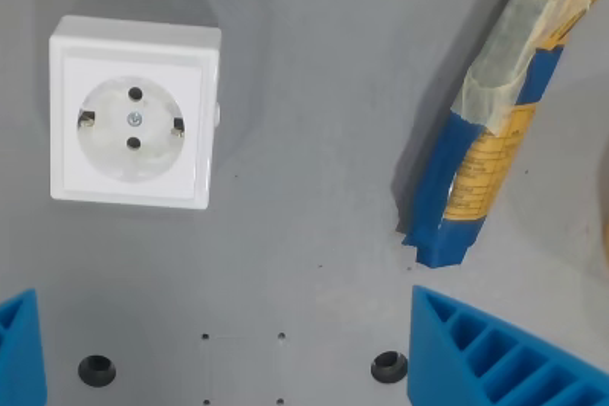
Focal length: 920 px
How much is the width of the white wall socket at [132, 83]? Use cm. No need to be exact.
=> 6
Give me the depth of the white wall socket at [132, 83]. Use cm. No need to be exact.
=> 34
